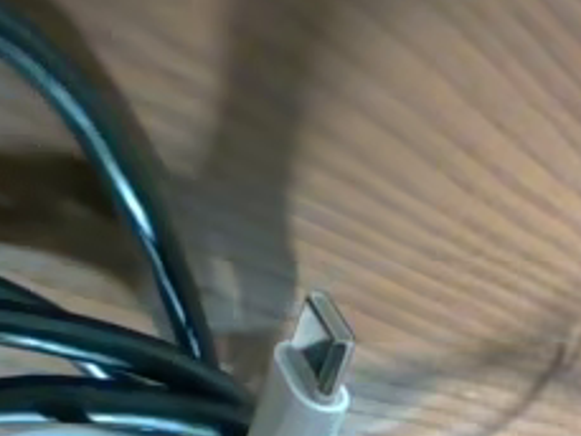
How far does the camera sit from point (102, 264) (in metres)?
0.097

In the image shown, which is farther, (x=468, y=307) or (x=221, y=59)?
(x=468, y=307)

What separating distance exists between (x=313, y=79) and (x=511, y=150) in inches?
1.69

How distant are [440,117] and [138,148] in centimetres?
4.5

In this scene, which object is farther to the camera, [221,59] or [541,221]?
[541,221]

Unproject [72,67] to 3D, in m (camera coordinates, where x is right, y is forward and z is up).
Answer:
(-0.021, 0.078, 0.015)

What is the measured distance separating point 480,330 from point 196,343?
0.240 ft

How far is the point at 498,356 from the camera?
170 millimetres

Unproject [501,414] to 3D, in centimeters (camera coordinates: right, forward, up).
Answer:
(4.4, 18.9, -4.2)

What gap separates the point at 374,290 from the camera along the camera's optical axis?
0.434 feet

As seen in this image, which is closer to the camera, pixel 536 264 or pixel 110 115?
pixel 110 115

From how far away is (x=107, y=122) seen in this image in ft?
0.273

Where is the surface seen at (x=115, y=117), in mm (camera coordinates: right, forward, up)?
(-18, 85, 11)

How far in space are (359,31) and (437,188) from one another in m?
0.035

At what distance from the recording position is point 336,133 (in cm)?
10.6

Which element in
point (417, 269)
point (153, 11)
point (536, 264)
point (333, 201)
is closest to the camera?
point (153, 11)

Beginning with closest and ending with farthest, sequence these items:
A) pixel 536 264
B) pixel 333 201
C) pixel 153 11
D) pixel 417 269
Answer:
pixel 153 11, pixel 333 201, pixel 417 269, pixel 536 264

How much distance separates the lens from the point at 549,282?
0.162m

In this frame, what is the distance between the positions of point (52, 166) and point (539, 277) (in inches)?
4.03

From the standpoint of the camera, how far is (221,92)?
0.092 meters

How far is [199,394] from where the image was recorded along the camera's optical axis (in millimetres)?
100

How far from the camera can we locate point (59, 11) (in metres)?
0.074

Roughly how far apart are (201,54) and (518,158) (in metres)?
0.062
